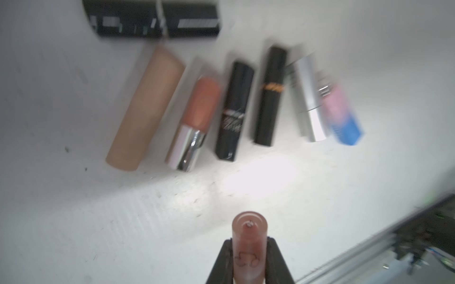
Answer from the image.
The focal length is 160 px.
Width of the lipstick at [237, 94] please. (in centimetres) Approximately 1.8 cm.
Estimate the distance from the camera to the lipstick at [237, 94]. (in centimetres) Approximately 13.0 cm.
